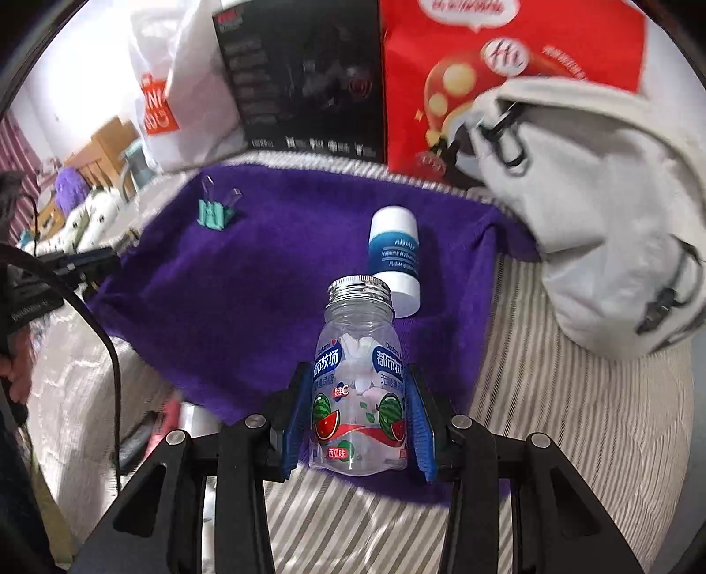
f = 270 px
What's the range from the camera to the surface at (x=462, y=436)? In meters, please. 0.067 m or so.
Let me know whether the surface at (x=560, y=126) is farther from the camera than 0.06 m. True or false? true
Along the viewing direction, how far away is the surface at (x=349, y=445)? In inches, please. Its depth is about 3.2 in.
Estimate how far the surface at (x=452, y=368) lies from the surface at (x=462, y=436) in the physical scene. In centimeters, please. Just about 8.2 cm.
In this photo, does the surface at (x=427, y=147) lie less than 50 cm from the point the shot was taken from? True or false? true
